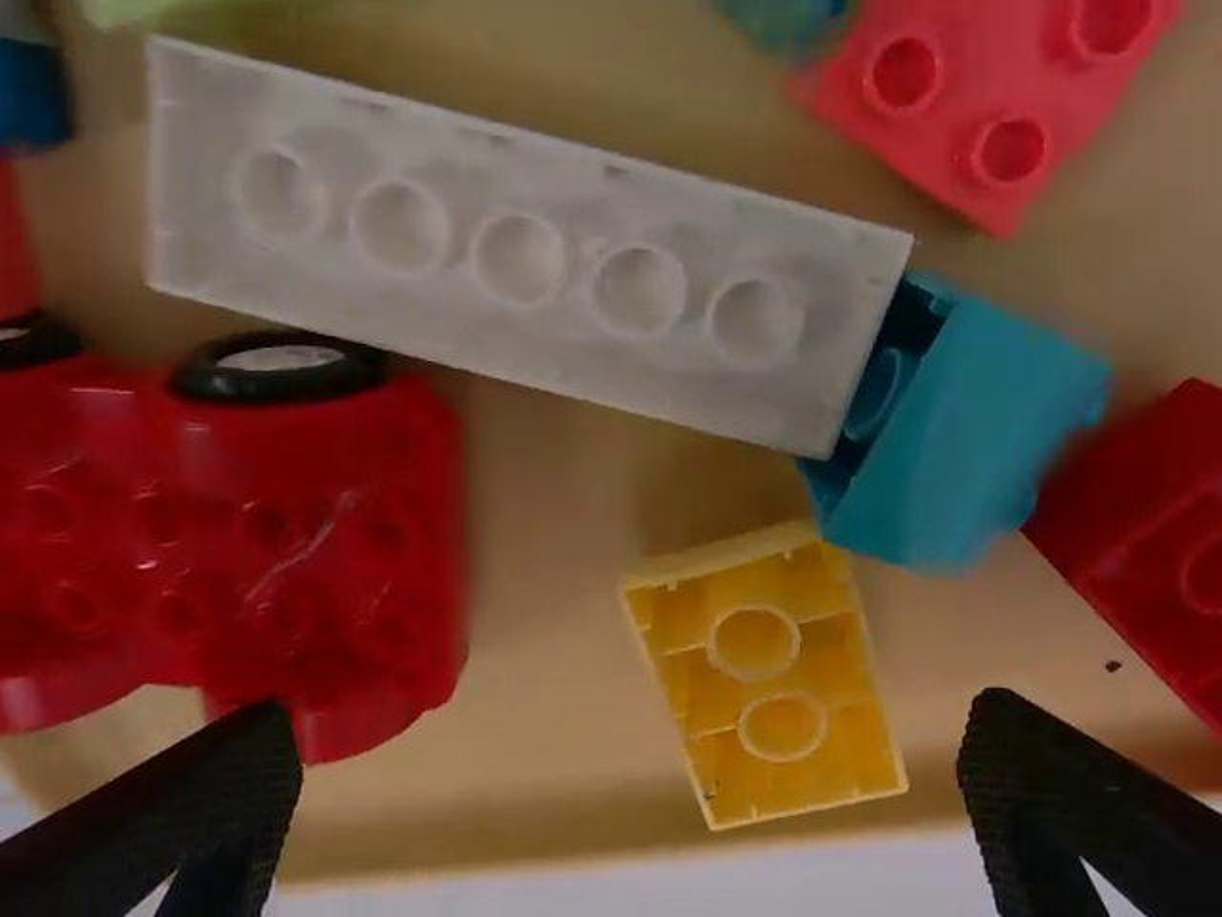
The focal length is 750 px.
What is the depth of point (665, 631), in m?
0.113
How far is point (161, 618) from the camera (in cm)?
11.1
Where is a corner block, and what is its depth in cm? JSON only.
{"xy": [974, 430], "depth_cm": 8.7}
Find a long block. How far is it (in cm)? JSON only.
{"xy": [518, 268], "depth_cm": 10.1}
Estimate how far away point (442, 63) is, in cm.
10.4
